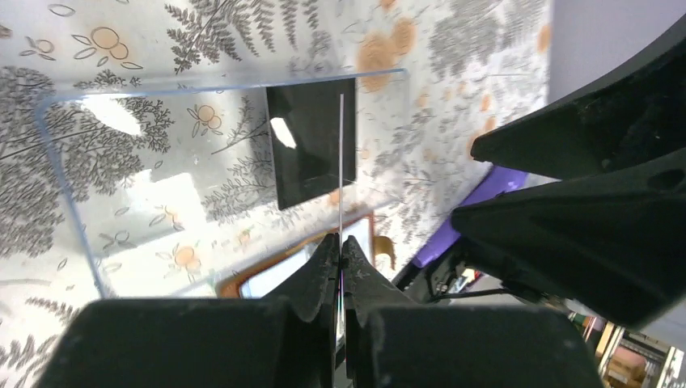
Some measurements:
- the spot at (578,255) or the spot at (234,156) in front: spot at (578,255)
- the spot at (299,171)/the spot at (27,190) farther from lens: spot at (299,171)
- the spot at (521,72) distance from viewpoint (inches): 19.4
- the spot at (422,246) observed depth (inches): 17.2
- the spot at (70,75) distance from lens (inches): 6.4
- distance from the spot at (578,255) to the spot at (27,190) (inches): 9.7
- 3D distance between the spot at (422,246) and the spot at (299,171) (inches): 9.5
